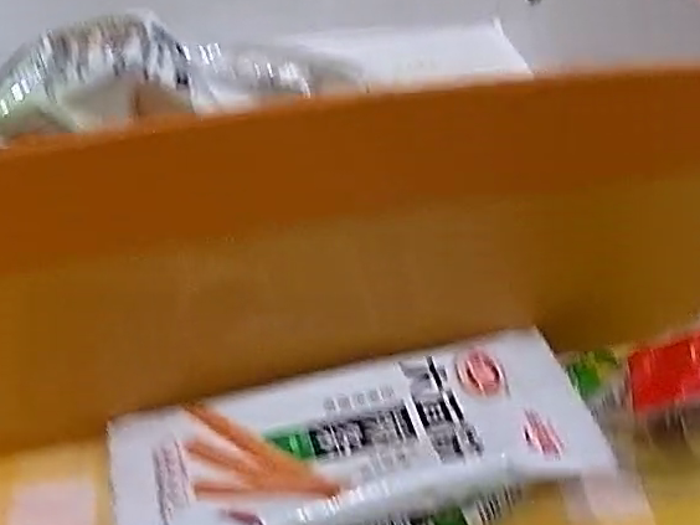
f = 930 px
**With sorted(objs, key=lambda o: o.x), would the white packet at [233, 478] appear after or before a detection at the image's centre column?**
before

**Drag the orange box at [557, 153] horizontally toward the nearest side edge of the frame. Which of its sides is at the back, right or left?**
left

